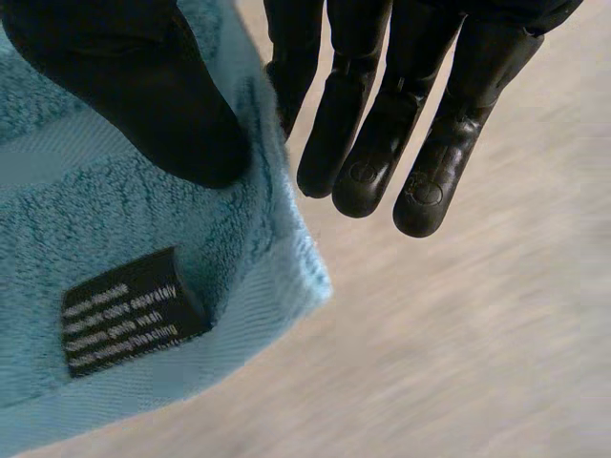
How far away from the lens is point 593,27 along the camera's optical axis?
1.548 feet

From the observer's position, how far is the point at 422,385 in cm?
48.5

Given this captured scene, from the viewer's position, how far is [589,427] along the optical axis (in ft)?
1.548

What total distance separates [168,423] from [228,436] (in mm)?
84

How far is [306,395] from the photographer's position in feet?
1.625

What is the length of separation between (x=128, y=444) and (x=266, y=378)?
21.3 centimetres

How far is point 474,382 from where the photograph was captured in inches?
18.92

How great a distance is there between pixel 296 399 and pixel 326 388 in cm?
4.2

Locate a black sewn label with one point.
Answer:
[125, 309]

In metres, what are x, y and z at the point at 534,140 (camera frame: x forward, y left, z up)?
(0.477, -0.297, 0.109)

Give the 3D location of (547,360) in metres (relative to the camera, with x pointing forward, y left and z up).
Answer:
(0.475, -0.313, -0.171)

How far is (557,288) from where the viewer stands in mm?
475

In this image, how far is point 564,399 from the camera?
0.474 m

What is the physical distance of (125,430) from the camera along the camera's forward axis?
0.508 m

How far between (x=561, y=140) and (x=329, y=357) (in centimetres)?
40.8
